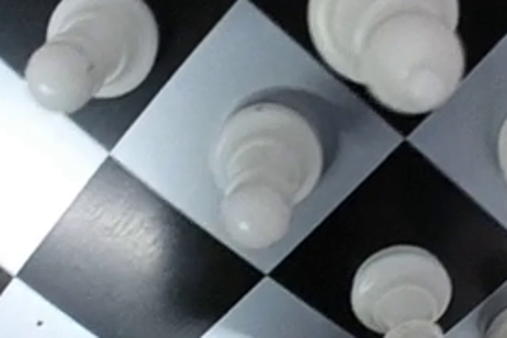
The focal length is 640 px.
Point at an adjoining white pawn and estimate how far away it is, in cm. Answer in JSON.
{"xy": [401, 297], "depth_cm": 9.3}
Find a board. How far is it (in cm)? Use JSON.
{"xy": [19, 262], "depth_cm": 9.9}
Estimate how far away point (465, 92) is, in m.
0.09
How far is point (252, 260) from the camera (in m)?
0.10
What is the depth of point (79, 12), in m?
0.08
